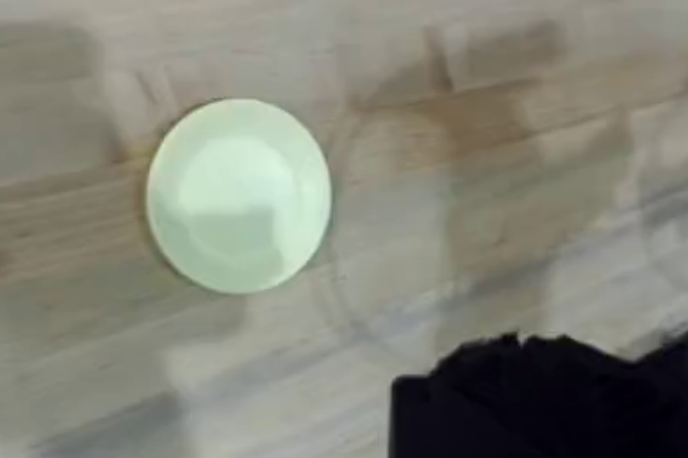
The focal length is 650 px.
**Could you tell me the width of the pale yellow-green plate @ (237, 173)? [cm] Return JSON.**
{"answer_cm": 11.2}

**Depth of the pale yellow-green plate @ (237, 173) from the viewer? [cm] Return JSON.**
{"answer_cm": 38.7}

